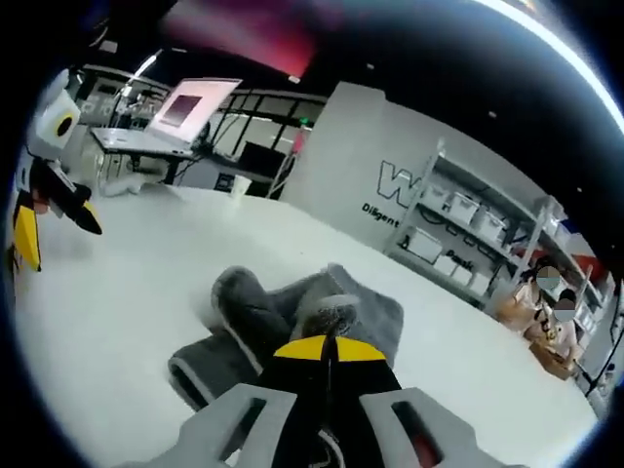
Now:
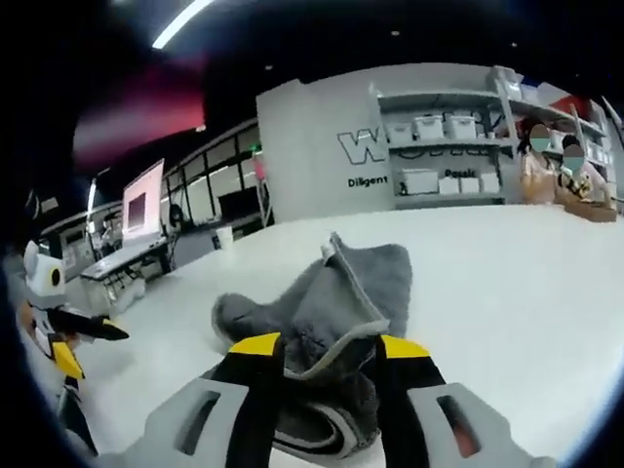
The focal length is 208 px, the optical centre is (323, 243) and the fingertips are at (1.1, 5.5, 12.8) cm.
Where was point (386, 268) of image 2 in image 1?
[384, 321]
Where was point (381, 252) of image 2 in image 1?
[384, 302]
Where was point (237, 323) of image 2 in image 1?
[250, 311]
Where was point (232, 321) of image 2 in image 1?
[244, 306]
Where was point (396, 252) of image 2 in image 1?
[396, 310]
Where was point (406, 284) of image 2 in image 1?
[394, 344]
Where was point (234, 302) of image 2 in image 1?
[250, 285]
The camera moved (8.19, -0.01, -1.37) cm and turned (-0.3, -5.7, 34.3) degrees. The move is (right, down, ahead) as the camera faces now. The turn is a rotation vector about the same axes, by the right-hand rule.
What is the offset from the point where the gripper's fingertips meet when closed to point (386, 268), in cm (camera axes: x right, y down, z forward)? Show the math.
In image 1: (384, 321)
Lens distortion: too large to triangulate
Depth by eye ~ 30.7 cm
Right of the camera ~ 9.6 cm
Down from the camera ~ 3.9 cm
Offset = (right, down, depth) - fingertips = (9.6, 3.9, 30.7) - (1.1, 5.5, 12.8) = (8.5, -1.6, 17.9) cm
Is that point where the fingertips would close? no
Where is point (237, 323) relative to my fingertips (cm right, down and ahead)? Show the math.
In image 1: (250, 311)
Lens distortion: too large to triangulate
Depth by eye ~ 18.8 cm
Right of the camera ~ -8.8 cm
Down from the camera ~ 8.2 cm
Offset = (right, down, depth) - fingertips = (-8.8, 8.2, 18.8) - (1.1, 5.5, 12.8) = (-9.9, 2.7, 6.0) cm
Is that point where the fingertips would close? no
